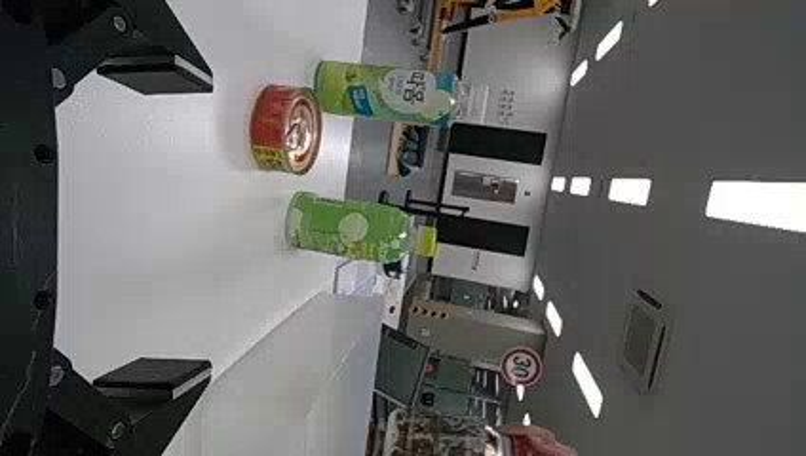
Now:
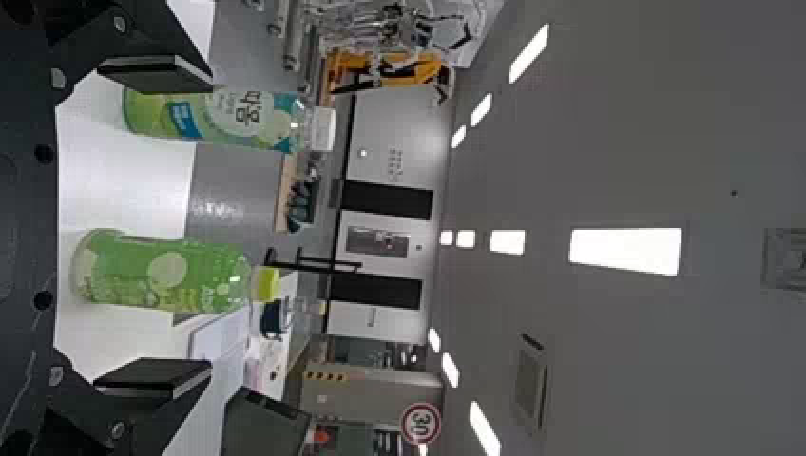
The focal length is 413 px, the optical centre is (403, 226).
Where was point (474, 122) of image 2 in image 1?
[599, 54]
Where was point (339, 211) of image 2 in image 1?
[446, 155]
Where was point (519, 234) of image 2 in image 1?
[644, 183]
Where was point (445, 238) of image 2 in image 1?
[557, 184]
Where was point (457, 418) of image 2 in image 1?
[557, 366]
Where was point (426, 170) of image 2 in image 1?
[540, 110]
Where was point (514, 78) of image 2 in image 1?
[652, 2]
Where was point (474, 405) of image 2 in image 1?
[577, 355]
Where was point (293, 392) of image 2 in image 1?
[403, 324]
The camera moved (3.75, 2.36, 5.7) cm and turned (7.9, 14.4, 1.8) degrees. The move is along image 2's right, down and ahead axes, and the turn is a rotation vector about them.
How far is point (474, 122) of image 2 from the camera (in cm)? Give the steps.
Match in image 1: (599, 54)
Lens distortion: small
Without the rotation = (599, 54) rotated by (-7.9, -14.4, -1.8) degrees = (474, 124)
Shift in y = 124 - 122 = 2 px, too small to triangulate
Depth ~ 773.2 cm
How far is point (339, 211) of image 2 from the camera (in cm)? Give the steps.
Match in image 1: (446, 155)
Lens distortion: small
Without the rotation = (446, 155) rotated by (-7.9, -14.4, -1.8) degrees = (340, 213)
Shift in y = 213 - 211 = 2 px, too small to triangulate
Depth ~ 933.9 cm
